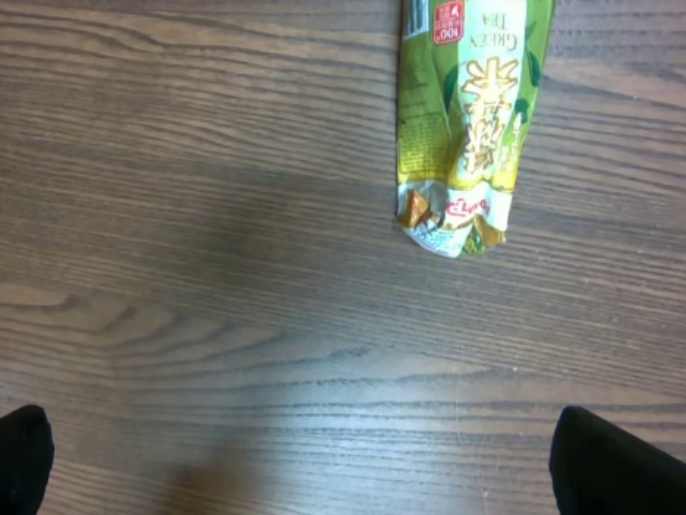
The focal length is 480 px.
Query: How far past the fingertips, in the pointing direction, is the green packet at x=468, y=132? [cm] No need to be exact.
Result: Close to 13 cm.
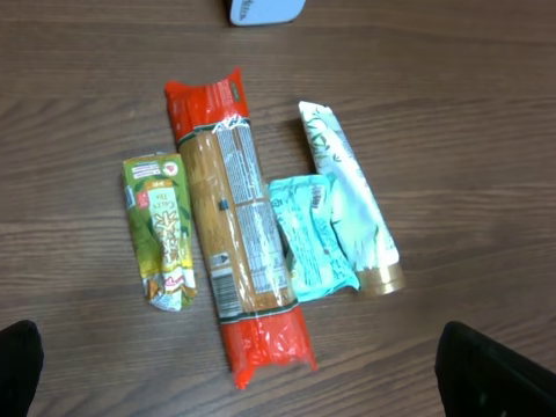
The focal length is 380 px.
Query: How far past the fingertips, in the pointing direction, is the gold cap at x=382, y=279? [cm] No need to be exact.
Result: Close to 23 cm.
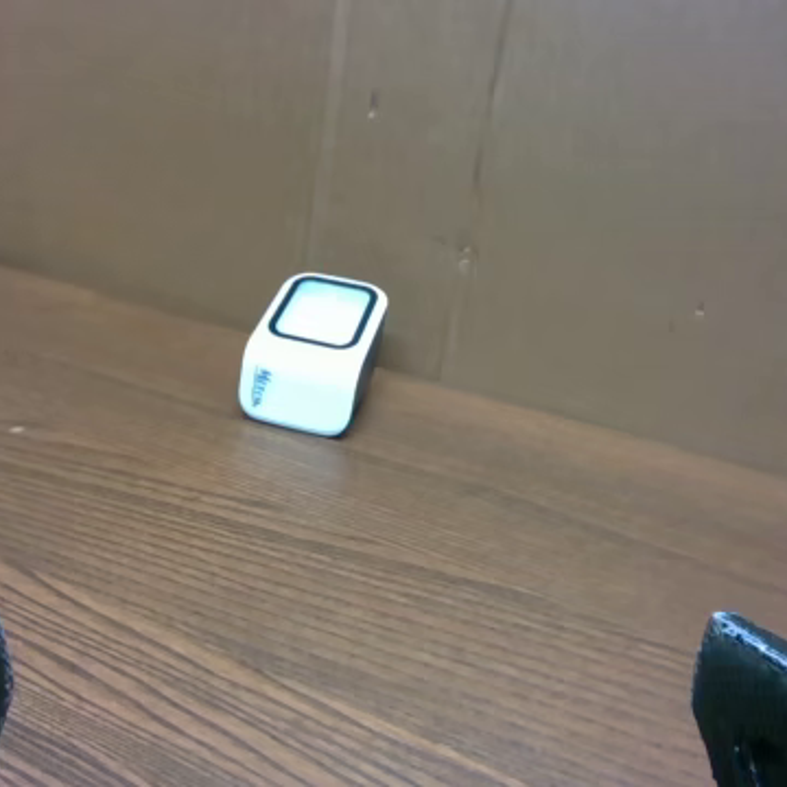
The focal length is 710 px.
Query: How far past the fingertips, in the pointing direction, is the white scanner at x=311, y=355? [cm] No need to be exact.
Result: Close to 41 cm.
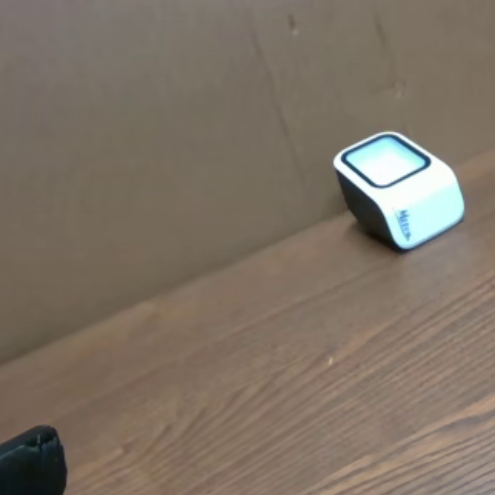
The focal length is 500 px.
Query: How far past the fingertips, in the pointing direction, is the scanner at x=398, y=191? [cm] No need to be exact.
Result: Close to 41 cm.
